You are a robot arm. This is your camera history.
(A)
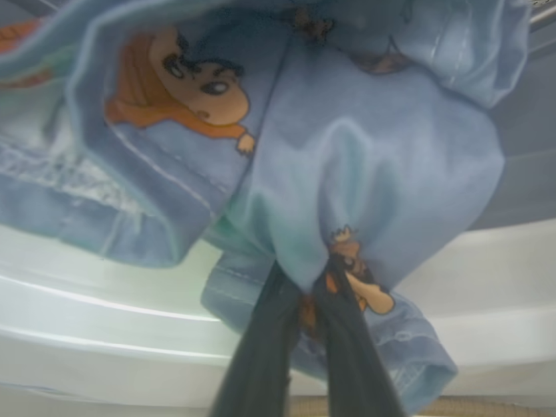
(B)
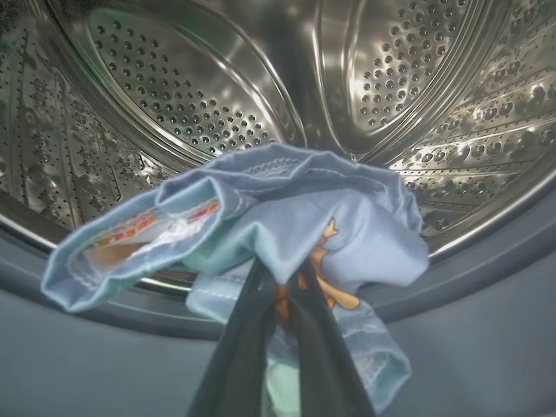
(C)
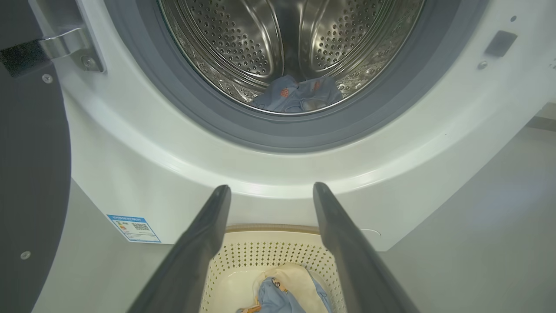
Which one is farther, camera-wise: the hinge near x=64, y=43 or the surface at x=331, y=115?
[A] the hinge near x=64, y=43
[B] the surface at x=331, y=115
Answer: B
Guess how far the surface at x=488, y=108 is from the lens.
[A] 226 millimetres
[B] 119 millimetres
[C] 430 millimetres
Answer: A
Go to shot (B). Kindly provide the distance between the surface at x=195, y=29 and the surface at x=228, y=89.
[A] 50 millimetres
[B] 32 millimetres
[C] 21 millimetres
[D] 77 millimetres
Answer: D
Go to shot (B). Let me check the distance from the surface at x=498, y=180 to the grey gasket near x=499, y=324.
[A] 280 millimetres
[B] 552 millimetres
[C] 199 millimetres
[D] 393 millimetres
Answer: C
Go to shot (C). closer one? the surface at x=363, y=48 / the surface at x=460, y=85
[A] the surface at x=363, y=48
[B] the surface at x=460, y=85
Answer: B
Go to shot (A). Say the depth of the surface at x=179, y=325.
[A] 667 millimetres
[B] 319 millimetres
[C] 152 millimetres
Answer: C
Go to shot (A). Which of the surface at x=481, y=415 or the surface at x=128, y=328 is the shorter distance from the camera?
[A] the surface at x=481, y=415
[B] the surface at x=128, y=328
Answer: B
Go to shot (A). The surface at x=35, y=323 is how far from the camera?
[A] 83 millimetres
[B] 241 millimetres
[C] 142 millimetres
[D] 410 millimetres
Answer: C
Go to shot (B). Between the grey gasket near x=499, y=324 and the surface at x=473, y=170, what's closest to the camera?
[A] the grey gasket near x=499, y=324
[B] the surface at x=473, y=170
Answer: A
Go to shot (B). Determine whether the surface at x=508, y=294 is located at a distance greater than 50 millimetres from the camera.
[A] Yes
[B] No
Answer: A
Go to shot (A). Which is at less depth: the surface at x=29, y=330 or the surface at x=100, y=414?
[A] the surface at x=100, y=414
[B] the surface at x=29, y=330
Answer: B
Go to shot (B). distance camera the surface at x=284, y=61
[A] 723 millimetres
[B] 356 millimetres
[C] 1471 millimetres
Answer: B
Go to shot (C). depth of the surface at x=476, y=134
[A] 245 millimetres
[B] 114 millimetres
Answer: A
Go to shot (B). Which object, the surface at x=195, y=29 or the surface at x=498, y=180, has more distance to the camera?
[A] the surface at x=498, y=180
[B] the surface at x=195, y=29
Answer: B
